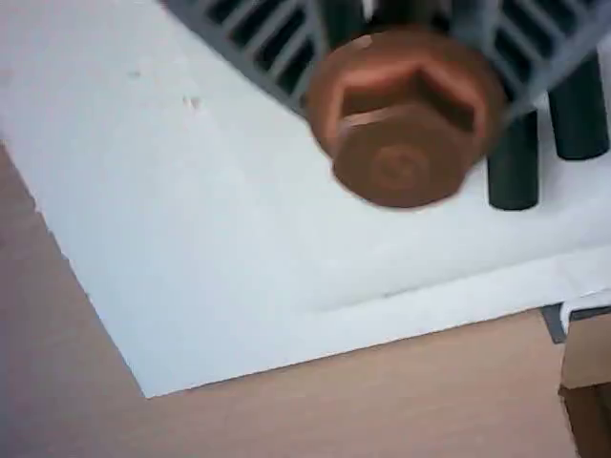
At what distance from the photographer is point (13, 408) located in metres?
0.26

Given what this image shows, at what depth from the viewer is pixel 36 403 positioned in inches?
9.94

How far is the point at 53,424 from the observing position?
0.826 ft

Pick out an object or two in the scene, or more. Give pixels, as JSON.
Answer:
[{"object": "copper bolt", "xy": [406, 118]}]
